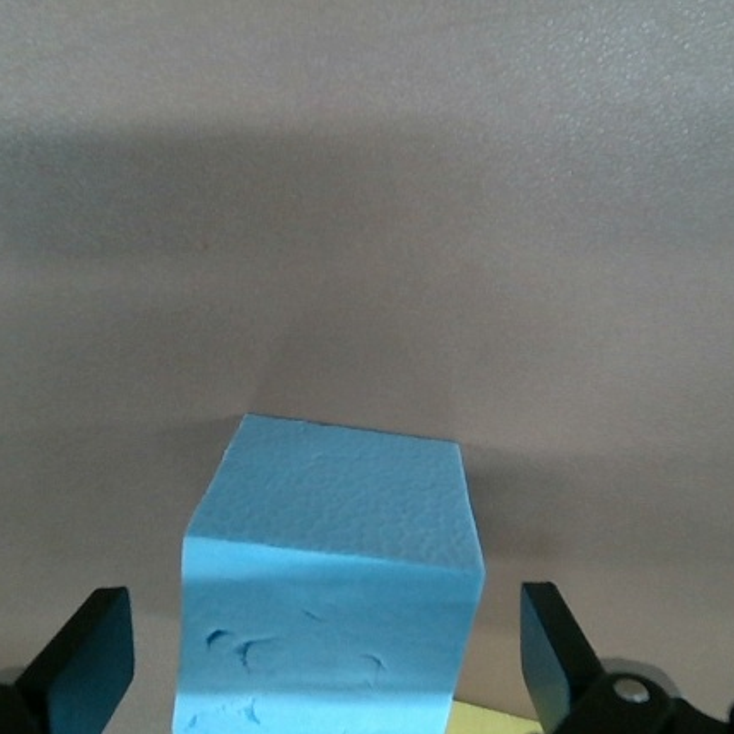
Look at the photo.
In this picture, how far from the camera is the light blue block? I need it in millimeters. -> about 131 millimetres
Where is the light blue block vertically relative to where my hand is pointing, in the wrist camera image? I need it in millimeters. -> 22 millimetres up
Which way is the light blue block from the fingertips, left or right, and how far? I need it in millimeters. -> 3 millimetres right
